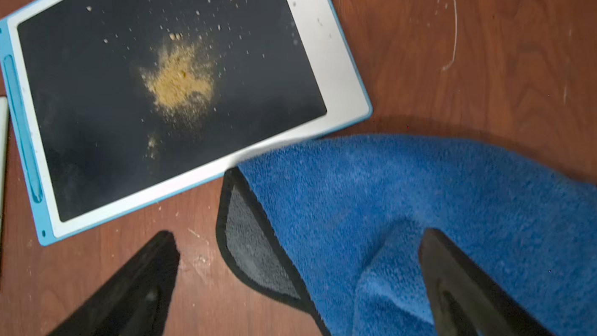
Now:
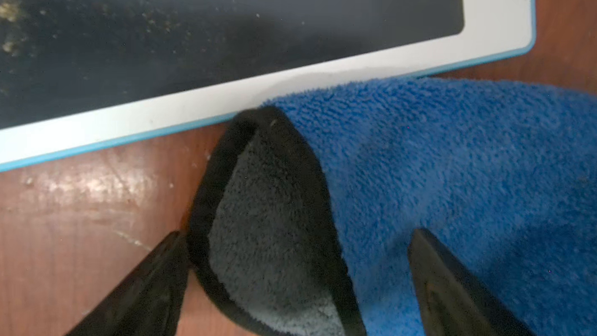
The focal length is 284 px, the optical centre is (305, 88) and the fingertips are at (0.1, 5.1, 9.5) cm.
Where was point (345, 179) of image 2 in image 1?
[271, 198]
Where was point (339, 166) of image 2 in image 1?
[266, 191]
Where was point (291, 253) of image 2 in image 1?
[260, 239]
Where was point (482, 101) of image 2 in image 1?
[330, 149]
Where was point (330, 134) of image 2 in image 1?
[259, 175]
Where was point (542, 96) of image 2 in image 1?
[363, 140]
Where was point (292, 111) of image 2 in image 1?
[245, 167]
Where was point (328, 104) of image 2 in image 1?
[257, 162]
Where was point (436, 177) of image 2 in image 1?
[321, 191]
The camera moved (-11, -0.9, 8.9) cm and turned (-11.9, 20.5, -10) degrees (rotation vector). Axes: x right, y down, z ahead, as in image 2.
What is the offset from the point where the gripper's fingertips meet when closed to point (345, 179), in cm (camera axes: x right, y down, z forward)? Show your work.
Same point in image 1: (271, 198)
Lens distortion: small
Corrected for the turn = (271, 198) rotated by (11.9, -20.5, 10) degrees = (148, 126)
Disparity in x = 148 - 345 = -197 px
Pixels from centre = 148 - 305 = -157 px
Depth = (focal length × move right - pixels from centre × move ahead) / disparity = (284 × (-11) - (-157) × 8.9) / (-197) = (-3124 - (-1397.3)) / (-197) = -1726.7 / (-197) = 8.8 cm
Right of the camera ≈ 1.2 cm
Down from the camera ≈ 2.6 cm
Offset = (right, down, depth) - fingertips = (1.2, 2.6, 8.8) - (0.1, 5.1, 9.5) = (1.1, -2.5, -0.7) cm
Is that point where the fingertips would close? no
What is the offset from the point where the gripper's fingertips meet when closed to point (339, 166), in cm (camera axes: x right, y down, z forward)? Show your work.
Same point in image 1: (266, 191)
Lens distortion: small
Corrected for the turn = (266, 191) rotated by (11.9, -20.5, 10) degrees = (143, 119)
Disparity in x = 143 - 339 = -196 px
Pixels from centre = 143 - 305 = -162 px
Depth = (focal length × move right - pixels from centre × move ahead) / disparity = (284 × (-11) - (-162) × 8.9) / (-196) = (-3124 - (-1441.8)) / (-196) = -1682.2 / (-196) = 8.6 cm
Right of the camera ≈ 1.0 cm
Down from the camera ≈ 2.2 cm
Offset = (right, down, depth) - fingertips = (1.0, 2.2, 8.6) - (0.1, 5.1, 9.5) = (0.9, -2.9, -0.9) cm
Is that point where the fingertips would close? no
